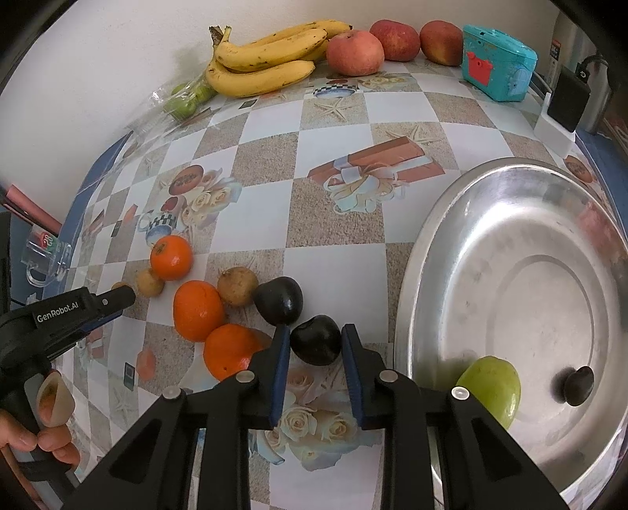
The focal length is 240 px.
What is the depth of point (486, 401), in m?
0.076
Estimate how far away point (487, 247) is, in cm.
12.5
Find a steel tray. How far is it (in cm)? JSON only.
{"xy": [432, 243], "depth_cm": 10.8}
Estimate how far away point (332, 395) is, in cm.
12.4
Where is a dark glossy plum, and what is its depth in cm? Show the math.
Pixel: (316, 339)
Endpoints: (295, 355), (340, 330)
Size in the image = sqrt((340 - 295)^2 + (355 - 330)^2) = 51 px
Physical size: about 2.7 cm
Depth = focal length * physical size / size in the image = 240 * 2.7 / 51 = 12.7 cm
